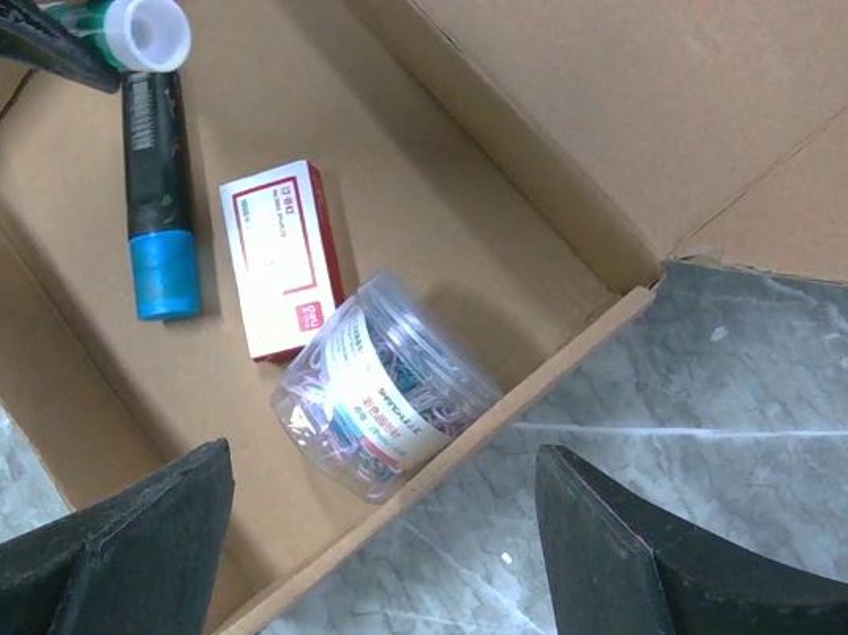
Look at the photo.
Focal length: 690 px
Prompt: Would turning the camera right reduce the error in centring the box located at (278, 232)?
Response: No

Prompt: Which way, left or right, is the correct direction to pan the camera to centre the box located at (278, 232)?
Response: Left

